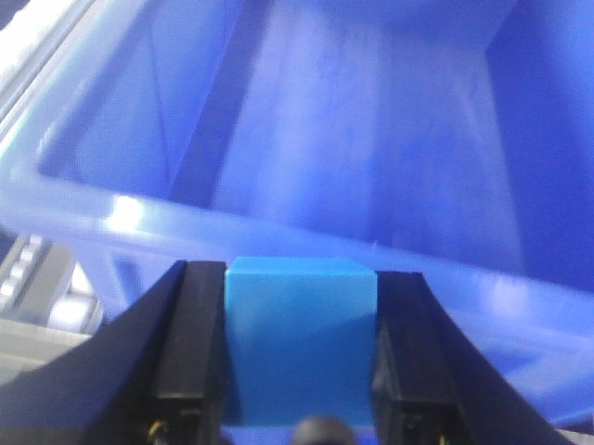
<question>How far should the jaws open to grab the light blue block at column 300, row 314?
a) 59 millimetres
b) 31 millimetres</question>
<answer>b</answer>
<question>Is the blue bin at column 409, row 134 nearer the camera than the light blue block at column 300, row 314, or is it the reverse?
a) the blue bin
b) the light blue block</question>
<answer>b</answer>
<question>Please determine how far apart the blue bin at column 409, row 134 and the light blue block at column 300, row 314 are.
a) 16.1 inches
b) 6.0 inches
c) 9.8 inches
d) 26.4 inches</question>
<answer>a</answer>
